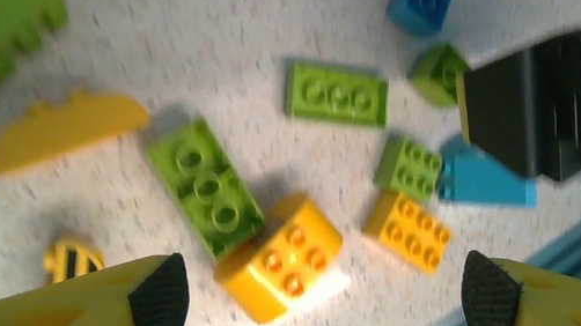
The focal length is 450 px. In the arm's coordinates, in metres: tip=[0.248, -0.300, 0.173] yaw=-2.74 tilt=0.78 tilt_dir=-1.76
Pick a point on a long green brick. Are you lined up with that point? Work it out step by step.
Long green brick: at (206, 184)
Going straight down, the gripper lands at: (188, 225)
Offset right in the image ≈ 0.008 m
Offset up in the image ≈ 0.019 m
Image right, in the arm's axes = (cos(yaw), sin(yaw)) = (cos(-2.74), sin(-2.74)) = (-0.920, -0.391)
Image up, in the arm's axes = (-sin(yaw), cos(yaw)) = (0.391, -0.920)
Move = offset right · image right + offset up · image up = 0.008 · (-0.920, -0.391) + 0.019 · (0.391, -0.920) = (0.000, -0.021) m
Target = tip + move = (0.248, -0.300) + (0.000, -0.021) = (0.248, -0.321) m
Distance to move = √(0.000² + (-0.021)²) = 0.021 m
Lined up (within 0.02 m)? 0.021 ≥ 0.02, so no
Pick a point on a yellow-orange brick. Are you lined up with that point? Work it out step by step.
Yellow-orange brick: at (280, 256)
Going straight down, the gripper lands at: (188, 225)
Offset right in the image ≈ 0.039 m
Offset up in the image ≈ -0.014 m
Image right, in the arm's axes = (cos(yaw), sin(yaw)) = (cos(-2.74), sin(-2.74)) = (-0.920, -0.391)
Image up, in the arm's axes = (-sin(yaw), cos(yaw)) = (0.391, -0.920)
Move = offset right · image right + offset up · image up = 0.039 · (-0.920, -0.391) + (-0.014) · (0.391, -0.920) = (-0.041, -0.002) m
Target = tip + move = (0.248, -0.300) + (-0.041, -0.002) = (0.207, -0.302) m
Distance to move = √((-0.041)² + (-0.002)²) = 0.041 m
Lined up (within 0.02 m)? 0.041 ≥ 0.02, so no
